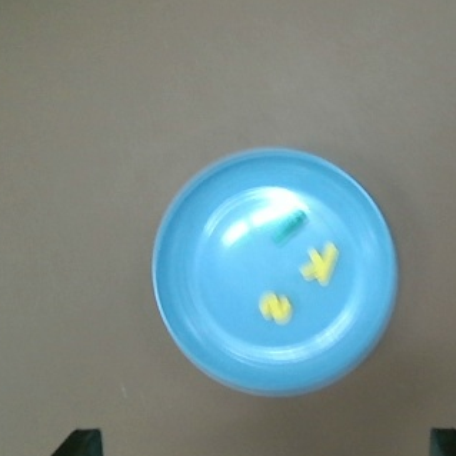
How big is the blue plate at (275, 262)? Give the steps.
Actual span ≈ 20.1 cm
Edges: (219, 161), (329, 381)
Apparent span = √((329 − 219)² + (381 − 161)²) = 246 px
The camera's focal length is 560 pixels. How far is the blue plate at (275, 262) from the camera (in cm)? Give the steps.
Distance = focal length × actual span / apparent span = 560 × 20.1 / 246 = 45.8 cm
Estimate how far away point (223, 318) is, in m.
0.465
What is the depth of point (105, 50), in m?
0.478
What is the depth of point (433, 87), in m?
0.473
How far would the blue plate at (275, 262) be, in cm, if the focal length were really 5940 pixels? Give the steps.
Distance = focal length × actual span / apparent span = 5940 × 20.1 / 246 = 485.3 cm
